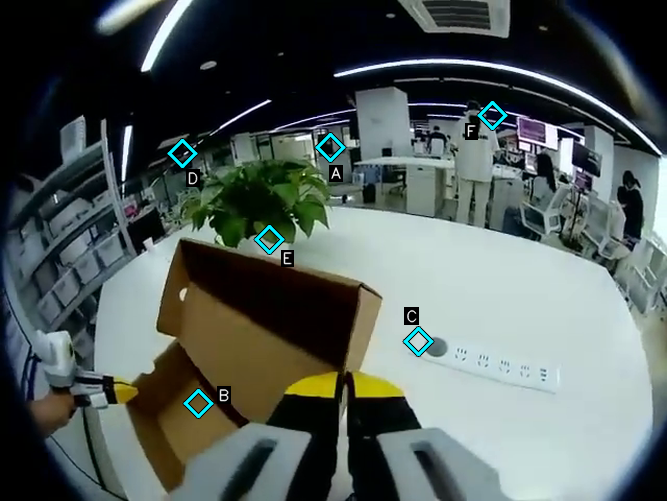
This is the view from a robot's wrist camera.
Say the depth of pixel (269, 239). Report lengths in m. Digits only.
0.43

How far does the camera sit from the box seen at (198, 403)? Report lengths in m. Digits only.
0.25

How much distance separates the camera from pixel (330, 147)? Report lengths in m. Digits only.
5.32

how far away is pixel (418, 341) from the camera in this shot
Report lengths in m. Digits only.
0.34

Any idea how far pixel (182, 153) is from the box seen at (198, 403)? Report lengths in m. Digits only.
6.77

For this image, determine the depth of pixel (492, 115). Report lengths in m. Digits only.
3.66

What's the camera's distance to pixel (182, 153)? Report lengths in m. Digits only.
4.24

